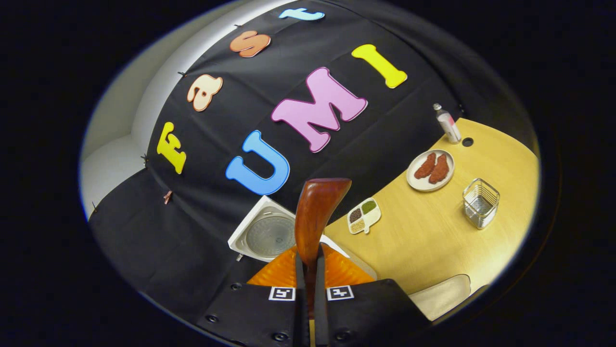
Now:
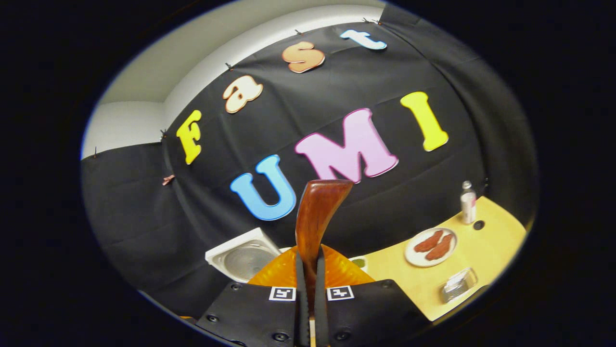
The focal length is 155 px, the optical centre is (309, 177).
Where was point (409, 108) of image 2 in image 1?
[362, 58]
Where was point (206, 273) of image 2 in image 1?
[239, 270]
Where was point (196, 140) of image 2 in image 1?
[178, 148]
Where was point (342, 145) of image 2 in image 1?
[313, 102]
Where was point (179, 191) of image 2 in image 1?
[181, 202]
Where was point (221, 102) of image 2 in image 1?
[188, 106]
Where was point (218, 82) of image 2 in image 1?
[177, 90]
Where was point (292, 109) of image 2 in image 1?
[255, 87]
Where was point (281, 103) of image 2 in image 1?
[244, 86]
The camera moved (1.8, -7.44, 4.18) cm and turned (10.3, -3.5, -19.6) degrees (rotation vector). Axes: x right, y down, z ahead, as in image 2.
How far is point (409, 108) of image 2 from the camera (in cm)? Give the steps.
In image 1: (362, 58)
Lens distortion: too large to triangulate
Depth ~ 50.0 cm
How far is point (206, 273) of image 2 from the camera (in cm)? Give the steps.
In image 1: (239, 270)
Lens distortion: too large to triangulate
Depth ~ 73.9 cm
